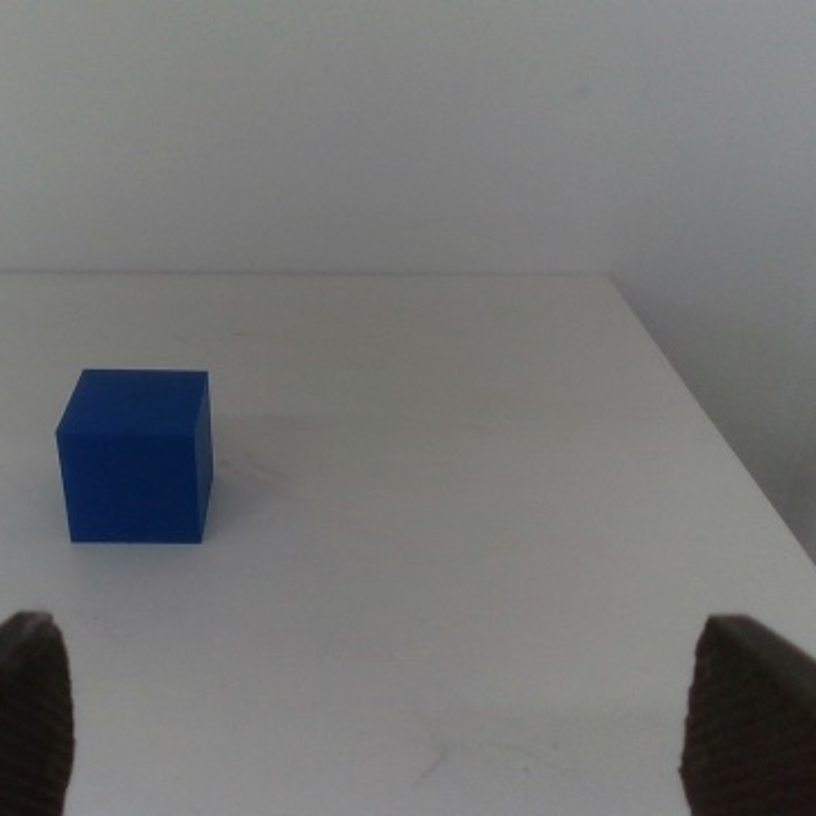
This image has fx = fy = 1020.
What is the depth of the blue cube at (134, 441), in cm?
41.4
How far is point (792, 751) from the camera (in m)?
0.10
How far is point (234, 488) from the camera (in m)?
0.45
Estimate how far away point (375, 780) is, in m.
0.31
